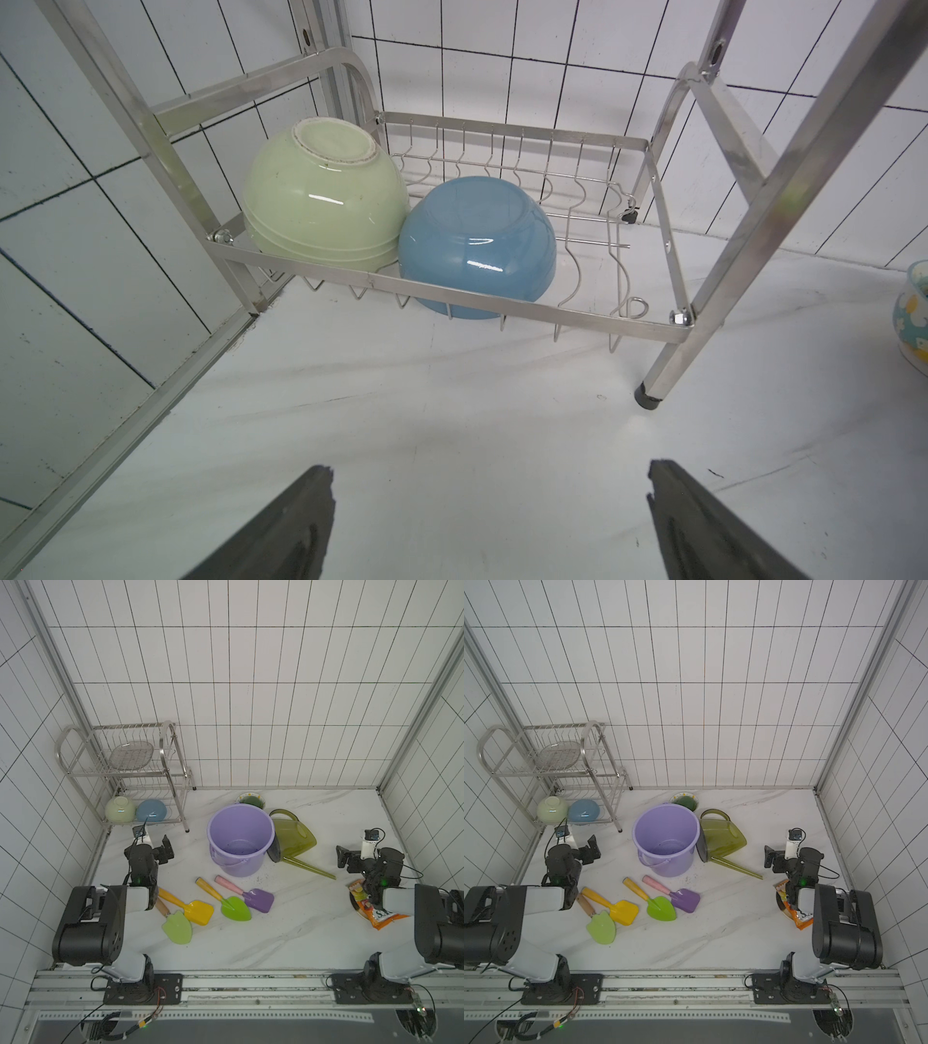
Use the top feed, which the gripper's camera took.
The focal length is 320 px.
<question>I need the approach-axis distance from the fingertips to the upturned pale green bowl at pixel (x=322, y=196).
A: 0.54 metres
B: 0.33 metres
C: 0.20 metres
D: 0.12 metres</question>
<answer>D: 0.12 metres</answer>
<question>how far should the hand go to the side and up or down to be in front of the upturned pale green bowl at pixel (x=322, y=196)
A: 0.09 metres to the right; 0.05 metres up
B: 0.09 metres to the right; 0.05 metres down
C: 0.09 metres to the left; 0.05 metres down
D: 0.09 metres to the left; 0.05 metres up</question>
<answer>D: 0.09 metres to the left; 0.05 metres up</answer>
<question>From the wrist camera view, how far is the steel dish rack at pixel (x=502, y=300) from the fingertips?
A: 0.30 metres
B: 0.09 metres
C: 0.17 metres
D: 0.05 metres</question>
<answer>B: 0.09 metres</answer>
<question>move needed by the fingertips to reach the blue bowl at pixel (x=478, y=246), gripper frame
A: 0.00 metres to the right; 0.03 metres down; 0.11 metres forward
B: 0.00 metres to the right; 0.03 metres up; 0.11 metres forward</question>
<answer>B: 0.00 metres to the right; 0.03 metres up; 0.11 metres forward</answer>
